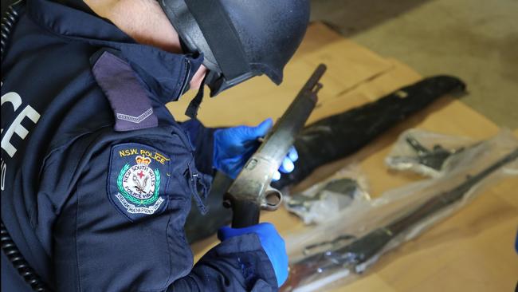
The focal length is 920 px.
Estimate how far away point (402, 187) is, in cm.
231.3
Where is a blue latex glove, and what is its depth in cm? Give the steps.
Position in the image: (244, 148)
Edges: (214, 146), (297, 154)
Size in the image = sqrt((297 - 214)^2 + (154 - 146)^2) = 83 px
Actual size ≈ 19.0 cm
Distance from the camera = focal length * actual size / size in the image = 920 * 19.0 / 83 = 210.6 cm
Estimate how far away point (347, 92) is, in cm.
266.1
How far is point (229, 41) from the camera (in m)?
1.688
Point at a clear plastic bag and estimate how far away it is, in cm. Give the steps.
Position in the image: (425, 151)
Edges: (385, 159), (475, 144)
Size in the image = sqrt((475 - 385)^2 + (159 - 144)^2) = 91 px
Actual size ≈ 23.9 cm
Distance from the camera = focal length * actual size / size in the image = 920 * 23.9 / 91 = 241.6 cm
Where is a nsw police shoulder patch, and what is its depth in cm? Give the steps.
Position in the image: (138, 179)
Edges: (135, 143), (140, 216)
Size in the image = sqrt((140 - 135)^2 + (216 - 143)^2) = 73 px
Actual size ≈ 12.2 cm
Distance from the camera = focal length * actual size / size in the image = 920 * 12.2 / 73 = 153.8 cm
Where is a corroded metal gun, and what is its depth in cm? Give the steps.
Position in the image: (270, 159)
Edges: (233, 226), (323, 65)
Size in the image = sqrt((323 - 233)^2 + (226 - 65)^2) = 184 px
Actual size ≈ 38.6 cm
Distance from the camera = focal length * actual size / size in the image = 920 * 38.6 / 184 = 193.0 cm
